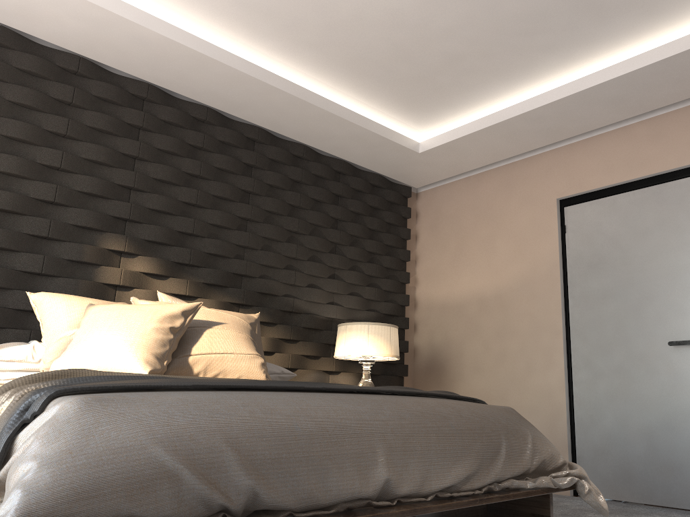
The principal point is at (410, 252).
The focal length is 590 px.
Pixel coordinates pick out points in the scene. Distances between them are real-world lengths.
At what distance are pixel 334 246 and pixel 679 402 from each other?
2.66 meters

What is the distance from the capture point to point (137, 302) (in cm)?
281

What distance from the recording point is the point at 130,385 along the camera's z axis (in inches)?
60.9

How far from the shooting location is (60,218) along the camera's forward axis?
327 cm

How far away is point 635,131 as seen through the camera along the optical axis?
4114 mm

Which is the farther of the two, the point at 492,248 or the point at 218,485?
the point at 492,248

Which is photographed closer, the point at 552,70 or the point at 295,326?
the point at 552,70

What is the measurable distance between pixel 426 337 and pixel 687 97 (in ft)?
8.95

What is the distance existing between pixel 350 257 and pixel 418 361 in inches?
44.5

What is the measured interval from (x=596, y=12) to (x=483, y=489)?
2.59 m

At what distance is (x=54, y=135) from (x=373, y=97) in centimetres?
200

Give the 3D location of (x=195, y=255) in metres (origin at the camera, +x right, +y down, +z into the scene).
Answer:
(-1.37, 0.02, 3.77)

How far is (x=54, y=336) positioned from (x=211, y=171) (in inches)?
64.8

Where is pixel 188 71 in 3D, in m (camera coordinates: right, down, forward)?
(-1.34, -1.10, 3.60)

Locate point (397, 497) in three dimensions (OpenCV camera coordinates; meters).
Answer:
(-0.04, 0.74, 1.79)

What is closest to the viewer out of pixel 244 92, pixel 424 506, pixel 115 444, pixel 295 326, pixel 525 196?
pixel 115 444

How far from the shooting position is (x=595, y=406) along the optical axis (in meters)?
3.99

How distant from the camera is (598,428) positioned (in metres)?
3.94

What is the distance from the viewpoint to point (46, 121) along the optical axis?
3279 millimetres

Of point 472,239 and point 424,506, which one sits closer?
point 424,506

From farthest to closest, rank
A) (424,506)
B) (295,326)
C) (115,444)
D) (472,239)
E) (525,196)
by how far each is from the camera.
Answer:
1. (472,239)
2. (525,196)
3. (295,326)
4. (424,506)
5. (115,444)

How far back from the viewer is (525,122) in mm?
4152

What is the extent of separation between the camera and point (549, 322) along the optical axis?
4.30 m
